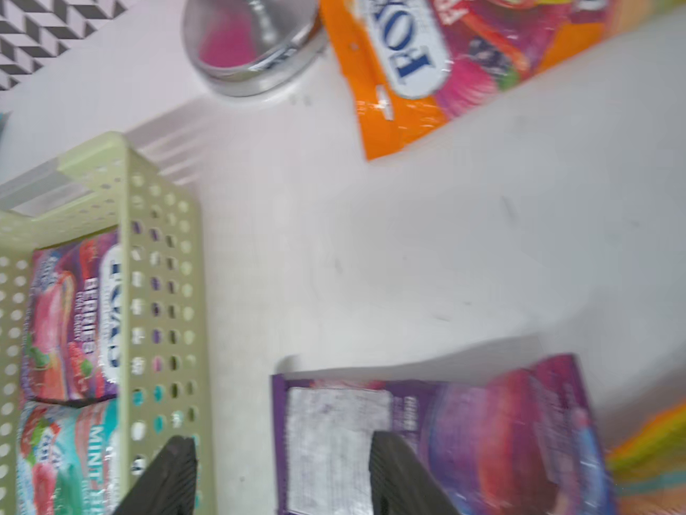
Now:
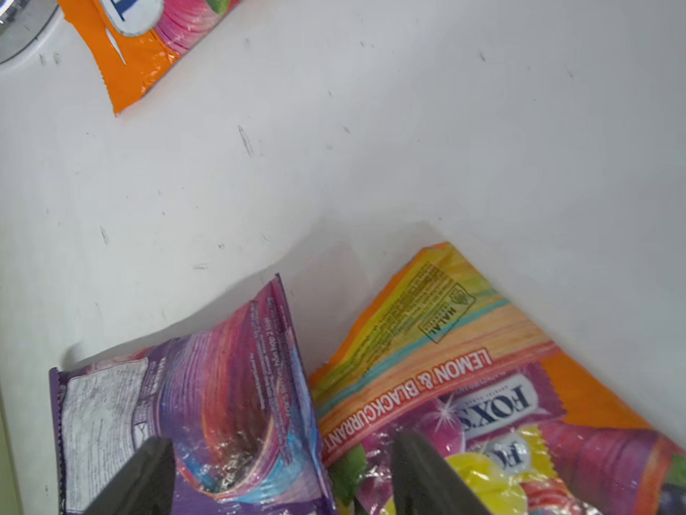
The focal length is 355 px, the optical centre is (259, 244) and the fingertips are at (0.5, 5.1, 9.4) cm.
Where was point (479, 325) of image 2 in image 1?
out of view
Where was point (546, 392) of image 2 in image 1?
out of view
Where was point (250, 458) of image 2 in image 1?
out of view
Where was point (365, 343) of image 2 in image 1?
[655, 445]
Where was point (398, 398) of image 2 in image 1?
out of view
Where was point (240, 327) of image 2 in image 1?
[521, 393]
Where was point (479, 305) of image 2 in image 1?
out of view
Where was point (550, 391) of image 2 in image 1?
out of view
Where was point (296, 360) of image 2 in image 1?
[587, 443]
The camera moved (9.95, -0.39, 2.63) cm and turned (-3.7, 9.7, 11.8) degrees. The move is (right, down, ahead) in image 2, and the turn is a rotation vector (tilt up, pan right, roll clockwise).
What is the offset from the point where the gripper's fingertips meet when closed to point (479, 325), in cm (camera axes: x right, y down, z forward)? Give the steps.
Match in image 1: out of view, so can't triangulate
Estimated depth ≈ 12.5 cm
Right of the camera ≈ 7.7 cm
Down from the camera ≈ 2.6 cm
From the fingertips = (right, down, depth) - fingertips = (7.7, 2.6, 12.5) - (0.5, 5.1, 9.4) = (7.2, -2.5, 3.1) cm
Is that point where the fingertips would close? no
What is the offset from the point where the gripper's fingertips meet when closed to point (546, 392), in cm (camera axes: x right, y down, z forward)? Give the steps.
Match in image 1: out of view, so can't triangulate
Estimated depth ≈ 11.6 cm
Right of the camera ≈ 9.4 cm
Down from the camera ≈ 4.5 cm
From the fingertips = (right, down, depth) - fingertips = (9.4, 4.5, 11.6) - (0.5, 5.1, 9.4) = (8.9, -0.6, 2.2) cm
Is that point where the fingertips would close? no
